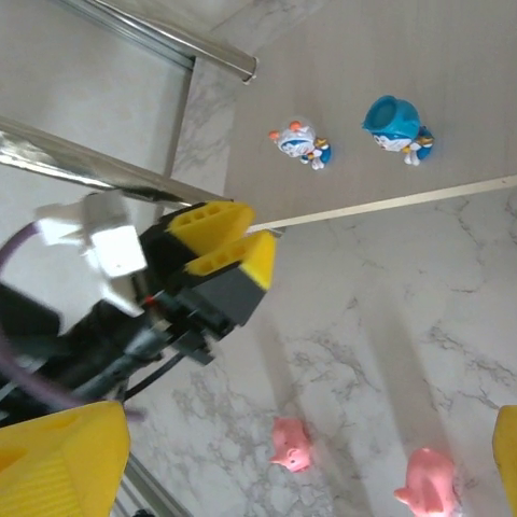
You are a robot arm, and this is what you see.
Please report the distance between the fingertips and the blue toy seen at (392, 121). 19 centimeters
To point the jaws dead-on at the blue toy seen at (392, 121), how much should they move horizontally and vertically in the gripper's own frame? right 4 centimeters, up 4 centimeters
